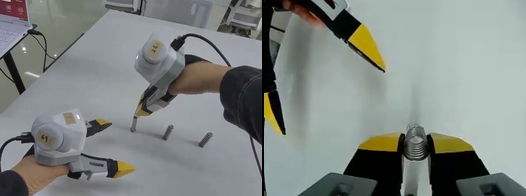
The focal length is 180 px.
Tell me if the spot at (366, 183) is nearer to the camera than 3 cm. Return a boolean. False
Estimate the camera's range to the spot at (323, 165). 20.6 cm.
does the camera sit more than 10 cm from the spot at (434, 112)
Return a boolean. True
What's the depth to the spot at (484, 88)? 22.8 cm.
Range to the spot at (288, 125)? 21.7 cm.
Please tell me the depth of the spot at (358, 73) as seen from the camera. 23.2 cm.
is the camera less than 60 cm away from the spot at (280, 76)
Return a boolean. True
